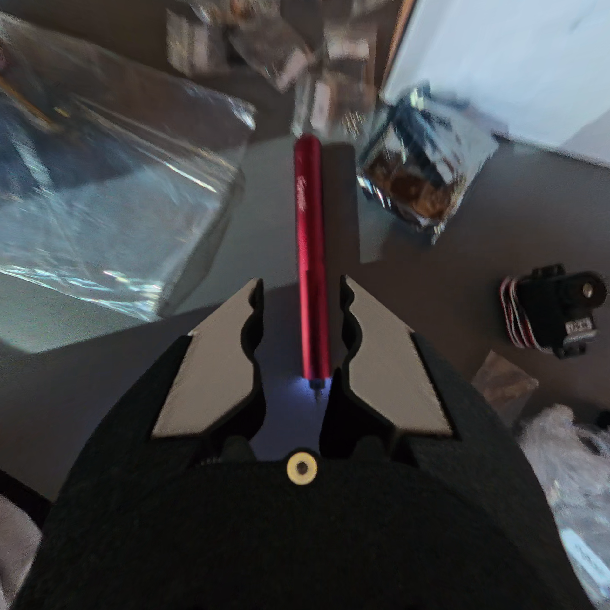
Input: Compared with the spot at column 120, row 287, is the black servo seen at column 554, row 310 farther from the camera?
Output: No.
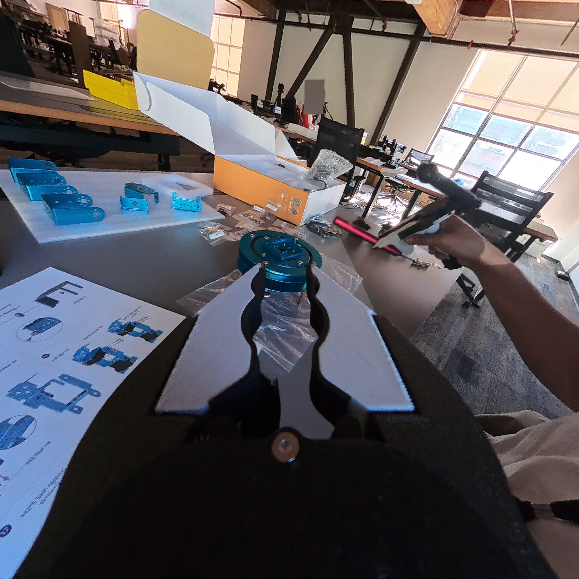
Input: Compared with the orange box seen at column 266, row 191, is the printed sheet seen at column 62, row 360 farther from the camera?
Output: No.
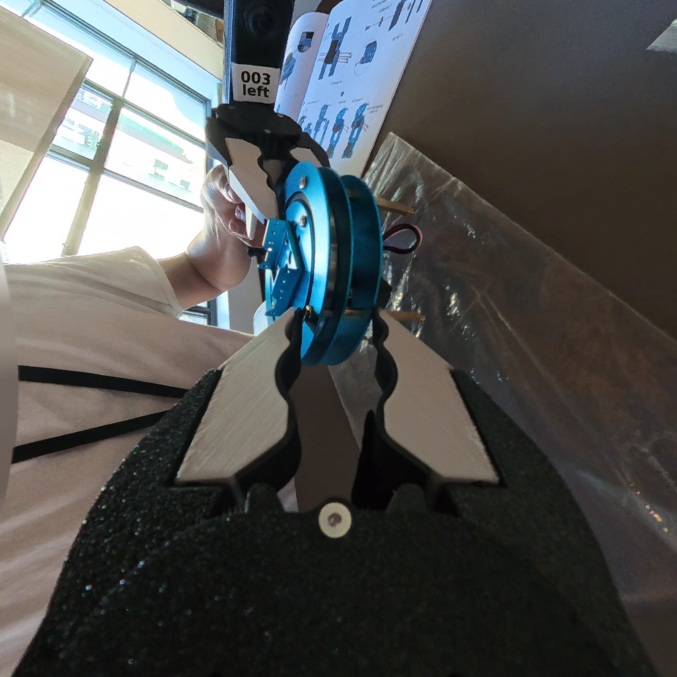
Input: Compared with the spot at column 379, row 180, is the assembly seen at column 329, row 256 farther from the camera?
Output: No.
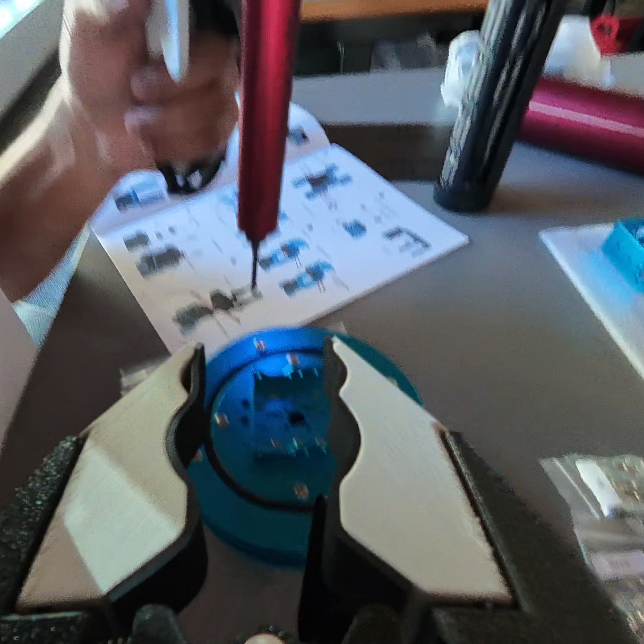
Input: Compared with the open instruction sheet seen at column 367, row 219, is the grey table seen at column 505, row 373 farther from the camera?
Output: No.
